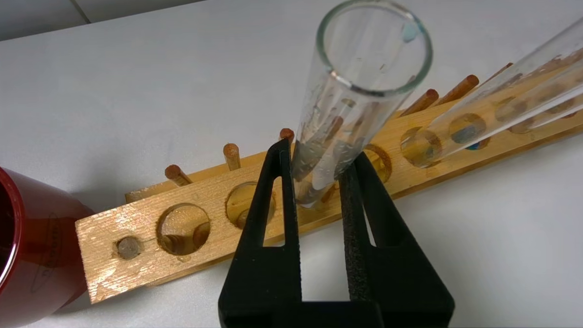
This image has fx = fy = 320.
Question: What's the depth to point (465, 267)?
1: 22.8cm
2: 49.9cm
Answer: 1

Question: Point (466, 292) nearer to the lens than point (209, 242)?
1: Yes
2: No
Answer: 2

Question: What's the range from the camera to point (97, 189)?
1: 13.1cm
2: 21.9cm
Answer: 2

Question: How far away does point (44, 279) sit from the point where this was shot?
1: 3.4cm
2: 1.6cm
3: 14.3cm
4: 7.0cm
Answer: 3

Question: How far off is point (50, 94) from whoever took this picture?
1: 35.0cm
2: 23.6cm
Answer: 2

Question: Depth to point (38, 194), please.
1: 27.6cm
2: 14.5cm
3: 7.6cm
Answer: 2

